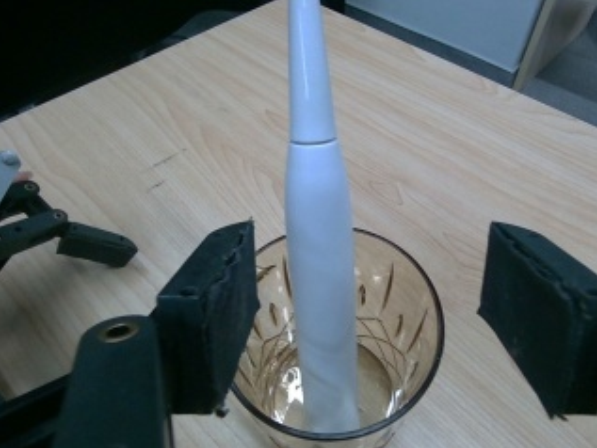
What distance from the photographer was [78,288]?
27.1 centimetres

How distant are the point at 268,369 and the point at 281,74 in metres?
0.29

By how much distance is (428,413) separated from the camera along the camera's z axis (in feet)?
0.68

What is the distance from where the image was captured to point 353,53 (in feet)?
1.38

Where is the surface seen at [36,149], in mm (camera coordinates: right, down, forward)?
(-216, -62, 359)

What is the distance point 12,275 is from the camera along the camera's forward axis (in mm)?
281

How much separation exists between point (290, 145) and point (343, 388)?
0.10 meters

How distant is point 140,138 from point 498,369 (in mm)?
320

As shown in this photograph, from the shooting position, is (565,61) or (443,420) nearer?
(443,420)

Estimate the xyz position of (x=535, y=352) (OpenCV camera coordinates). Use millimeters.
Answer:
(46, 25, 76)

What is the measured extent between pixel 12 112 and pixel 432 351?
1525 mm

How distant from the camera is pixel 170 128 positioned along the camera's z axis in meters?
0.36

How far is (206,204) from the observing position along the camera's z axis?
1.006ft

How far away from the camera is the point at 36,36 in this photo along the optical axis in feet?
4.04

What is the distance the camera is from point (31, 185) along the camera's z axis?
0.25 m

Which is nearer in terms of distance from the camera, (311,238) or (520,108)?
(311,238)

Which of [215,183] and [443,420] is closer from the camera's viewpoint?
[443,420]

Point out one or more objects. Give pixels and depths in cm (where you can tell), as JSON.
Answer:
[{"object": "toothbrush", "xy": [321, 281], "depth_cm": 14.4}, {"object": "glass", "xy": [400, 319]}]
